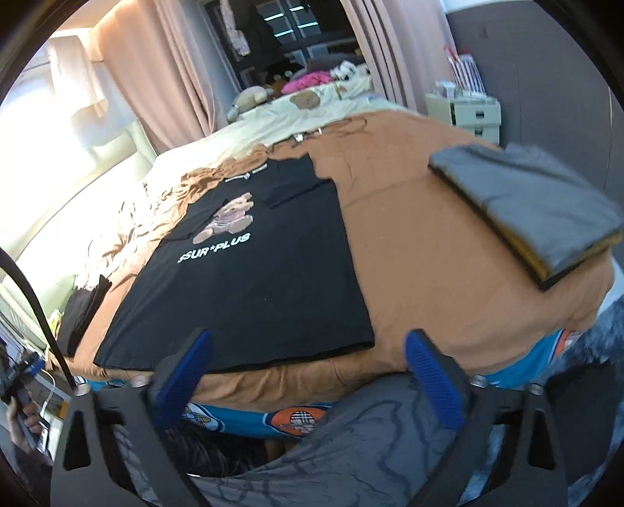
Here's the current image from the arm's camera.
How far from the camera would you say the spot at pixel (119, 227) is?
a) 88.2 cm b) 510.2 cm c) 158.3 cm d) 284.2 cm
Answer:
a) 88.2 cm
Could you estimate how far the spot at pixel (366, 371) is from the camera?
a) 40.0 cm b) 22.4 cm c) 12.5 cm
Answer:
b) 22.4 cm
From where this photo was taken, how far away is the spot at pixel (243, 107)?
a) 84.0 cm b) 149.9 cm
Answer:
b) 149.9 cm
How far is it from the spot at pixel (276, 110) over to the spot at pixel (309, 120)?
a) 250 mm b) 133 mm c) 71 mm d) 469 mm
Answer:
d) 469 mm
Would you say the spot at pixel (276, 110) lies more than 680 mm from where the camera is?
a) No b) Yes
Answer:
b) Yes
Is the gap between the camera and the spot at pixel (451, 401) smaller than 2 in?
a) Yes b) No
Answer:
b) No
